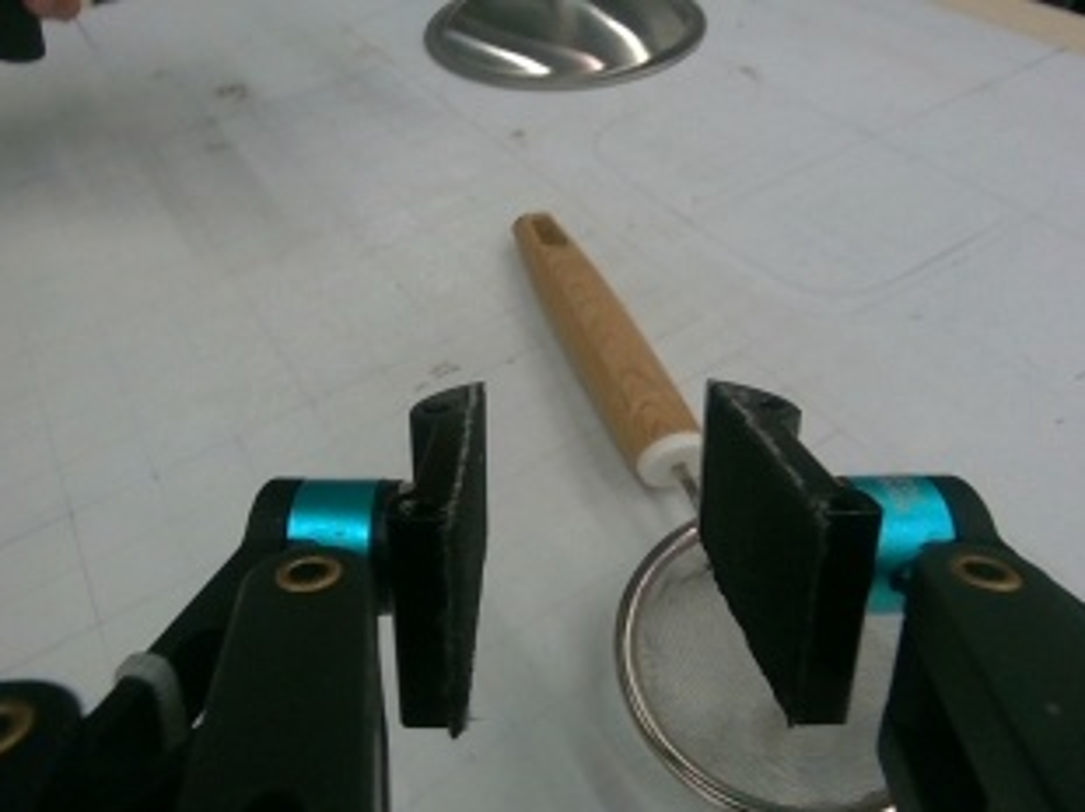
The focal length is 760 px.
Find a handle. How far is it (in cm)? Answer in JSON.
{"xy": [628, 383], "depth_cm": 19.9}
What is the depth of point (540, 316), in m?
0.25
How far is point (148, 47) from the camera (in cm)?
42.9
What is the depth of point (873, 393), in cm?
21.5
